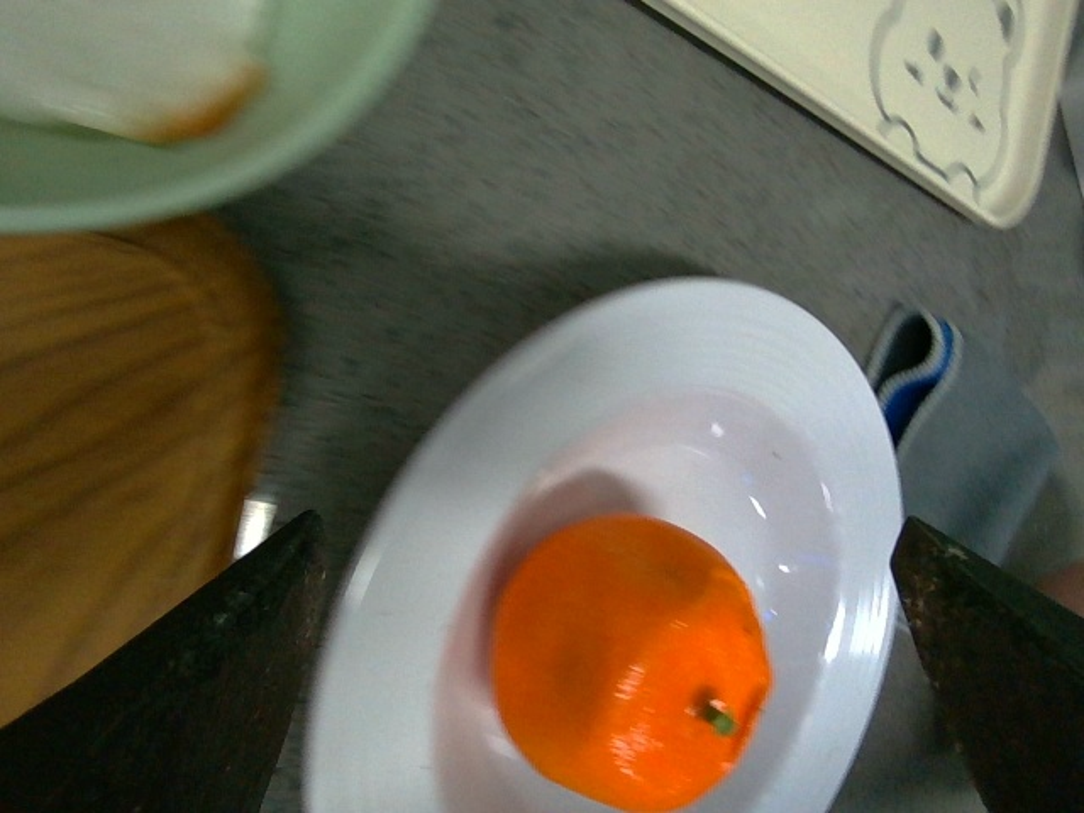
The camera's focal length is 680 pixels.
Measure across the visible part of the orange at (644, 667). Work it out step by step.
Real span ~ 6.8 cm
Edge pixels: (497, 604), (758, 716)
Apparent span = sqrt((758 - 497)**2 + (716 - 604)**2) = 284 px
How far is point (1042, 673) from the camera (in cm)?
7.4
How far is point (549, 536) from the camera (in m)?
0.17
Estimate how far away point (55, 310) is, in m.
0.12
